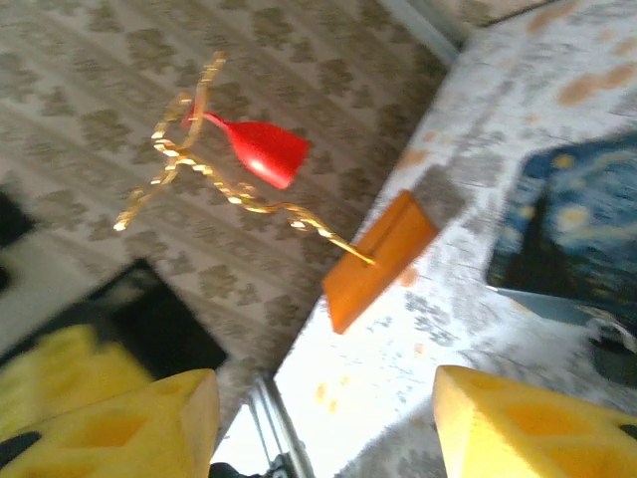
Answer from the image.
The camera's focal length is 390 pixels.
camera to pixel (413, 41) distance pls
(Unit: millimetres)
731 mm.
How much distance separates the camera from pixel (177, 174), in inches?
25.3 in.
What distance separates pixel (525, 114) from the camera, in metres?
0.477 m.
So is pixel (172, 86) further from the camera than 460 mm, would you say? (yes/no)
Yes.
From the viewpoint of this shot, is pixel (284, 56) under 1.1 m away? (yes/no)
Yes.
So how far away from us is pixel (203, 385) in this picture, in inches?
3.3 in.
